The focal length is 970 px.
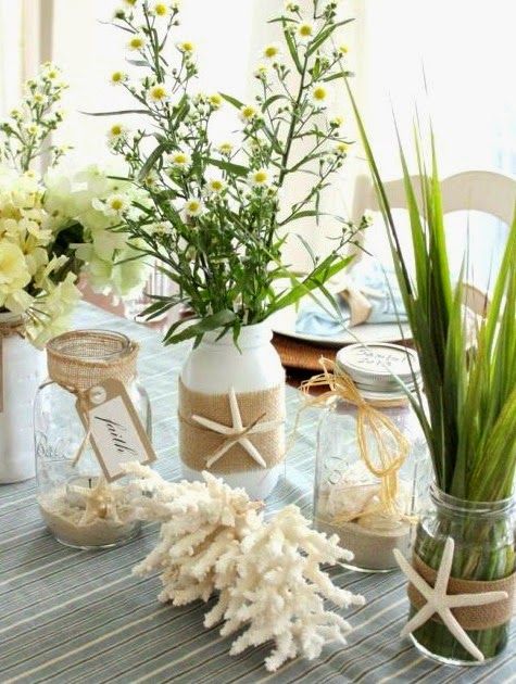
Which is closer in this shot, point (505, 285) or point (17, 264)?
point (505, 285)

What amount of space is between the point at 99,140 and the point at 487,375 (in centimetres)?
250

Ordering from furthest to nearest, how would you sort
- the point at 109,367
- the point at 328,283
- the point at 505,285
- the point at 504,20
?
the point at 504,20, the point at 328,283, the point at 109,367, the point at 505,285

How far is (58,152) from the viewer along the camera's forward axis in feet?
3.44

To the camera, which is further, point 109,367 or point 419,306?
point 109,367

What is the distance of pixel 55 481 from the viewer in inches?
37.7

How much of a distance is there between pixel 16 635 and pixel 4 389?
278 mm

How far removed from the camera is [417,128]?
66 centimetres

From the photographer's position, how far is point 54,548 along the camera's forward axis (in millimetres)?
923

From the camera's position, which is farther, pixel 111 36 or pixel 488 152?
pixel 111 36

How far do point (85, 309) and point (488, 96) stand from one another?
4.26 ft

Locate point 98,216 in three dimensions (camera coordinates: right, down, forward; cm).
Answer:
(-16, -12, 95)

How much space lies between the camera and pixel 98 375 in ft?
2.91

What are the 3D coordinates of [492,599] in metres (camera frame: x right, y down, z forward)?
(0.18, 0.19, 0.72)

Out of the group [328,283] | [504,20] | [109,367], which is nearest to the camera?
[109,367]

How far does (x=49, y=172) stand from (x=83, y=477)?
0.31 meters

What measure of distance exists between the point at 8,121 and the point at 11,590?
0.52m

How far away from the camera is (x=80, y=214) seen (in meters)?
0.95

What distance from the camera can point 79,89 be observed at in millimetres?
2979

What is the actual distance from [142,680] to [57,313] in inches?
14.3

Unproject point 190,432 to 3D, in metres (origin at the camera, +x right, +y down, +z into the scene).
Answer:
(-0.07, 0.09, 0.95)

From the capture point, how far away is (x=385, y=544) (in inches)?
34.4

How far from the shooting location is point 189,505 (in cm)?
80
